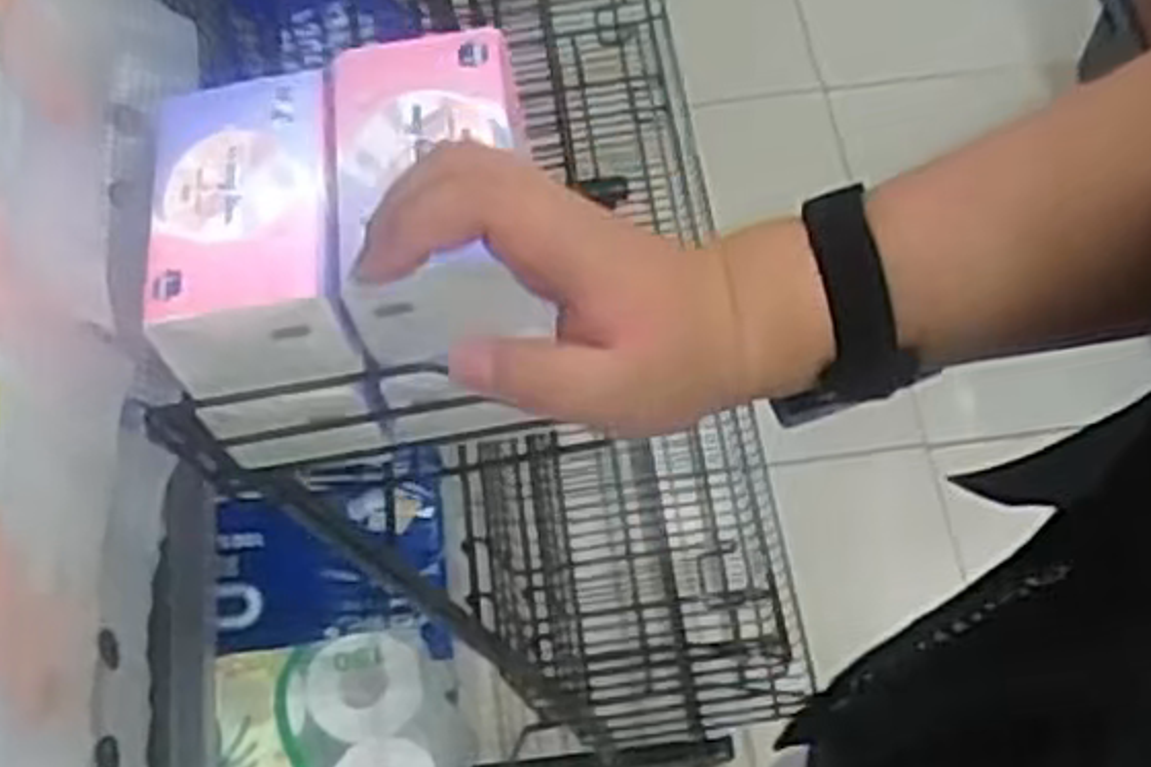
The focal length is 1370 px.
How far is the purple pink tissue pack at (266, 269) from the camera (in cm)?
71.4
